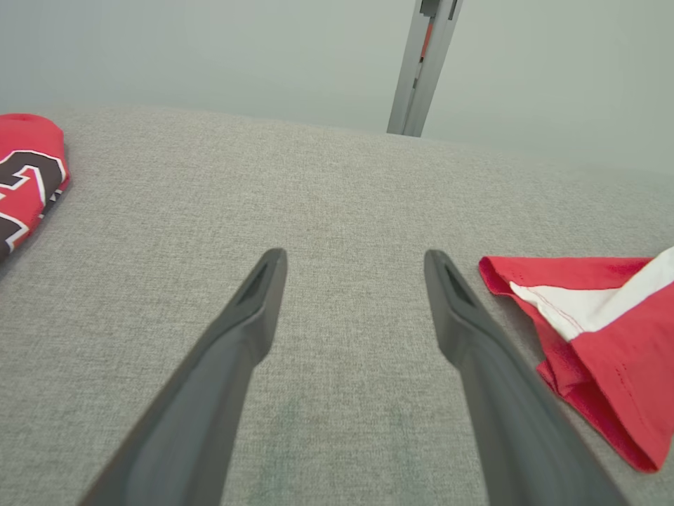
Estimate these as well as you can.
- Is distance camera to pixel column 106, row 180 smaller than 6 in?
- No.
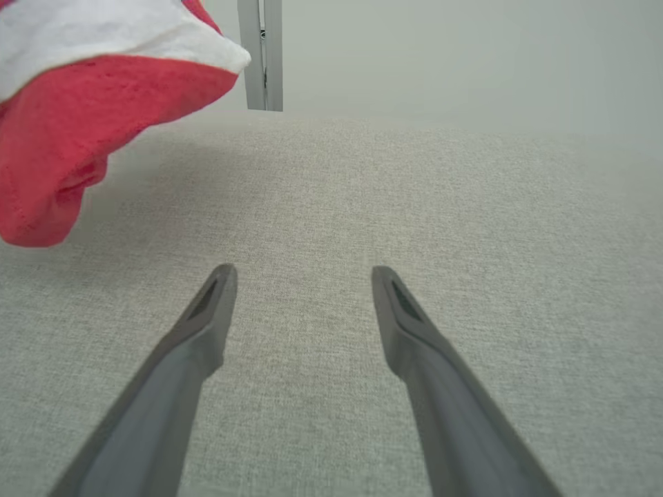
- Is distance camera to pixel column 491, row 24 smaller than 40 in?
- Yes.
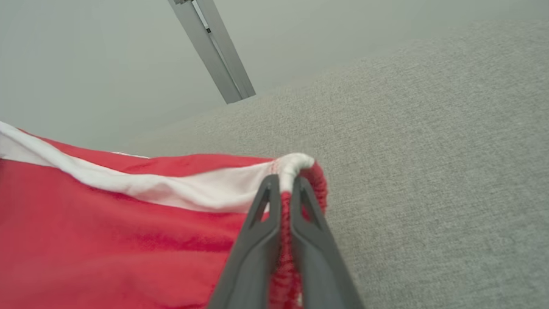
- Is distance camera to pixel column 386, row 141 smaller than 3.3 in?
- No.
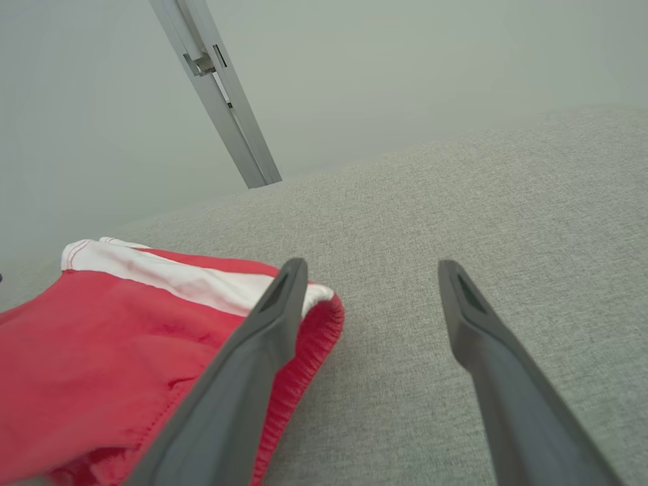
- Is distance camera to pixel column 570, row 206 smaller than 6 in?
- No.
